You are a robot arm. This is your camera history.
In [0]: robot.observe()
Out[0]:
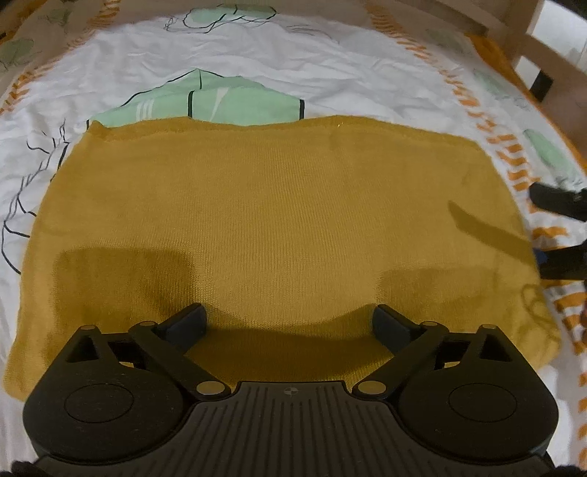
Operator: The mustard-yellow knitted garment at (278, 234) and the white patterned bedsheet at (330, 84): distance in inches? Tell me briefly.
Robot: About 8.6 in.
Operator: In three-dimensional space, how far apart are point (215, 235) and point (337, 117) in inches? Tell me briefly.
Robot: Roughly 6.1 in in a straight line.
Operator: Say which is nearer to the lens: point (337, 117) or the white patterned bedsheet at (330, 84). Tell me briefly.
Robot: Point (337, 117), it seems.
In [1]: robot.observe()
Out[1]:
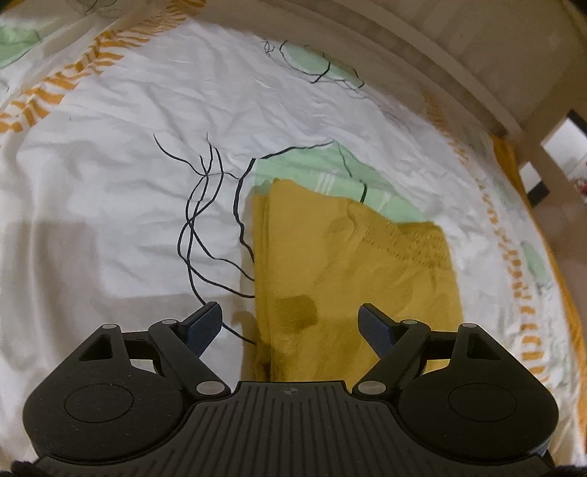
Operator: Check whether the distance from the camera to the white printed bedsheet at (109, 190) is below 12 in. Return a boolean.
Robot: true
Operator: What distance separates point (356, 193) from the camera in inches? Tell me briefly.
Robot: Roughly 11.8 in from the viewpoint.
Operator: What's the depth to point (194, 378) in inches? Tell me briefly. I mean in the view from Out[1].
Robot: 2.5 in.
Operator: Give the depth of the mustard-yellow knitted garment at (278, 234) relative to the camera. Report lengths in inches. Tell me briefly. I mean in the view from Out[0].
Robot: Roughly 6.4 in from the viewpoint.
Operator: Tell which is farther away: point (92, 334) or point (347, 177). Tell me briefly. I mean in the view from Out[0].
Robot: It's point (347, 177).
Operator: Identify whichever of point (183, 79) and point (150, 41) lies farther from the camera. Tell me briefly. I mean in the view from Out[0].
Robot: It would be point (150, 41).
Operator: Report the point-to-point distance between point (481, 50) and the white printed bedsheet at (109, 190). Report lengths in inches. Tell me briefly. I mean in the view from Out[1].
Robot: Around 50.4 in, point to point.
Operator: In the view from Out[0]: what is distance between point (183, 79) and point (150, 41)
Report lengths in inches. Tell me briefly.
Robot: It comes to 9.0 in.
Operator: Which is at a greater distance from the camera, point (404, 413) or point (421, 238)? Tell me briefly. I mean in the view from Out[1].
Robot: Farther: point (421, 238)
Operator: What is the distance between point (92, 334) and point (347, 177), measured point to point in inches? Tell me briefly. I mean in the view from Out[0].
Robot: Somewhere around 7.1 in.
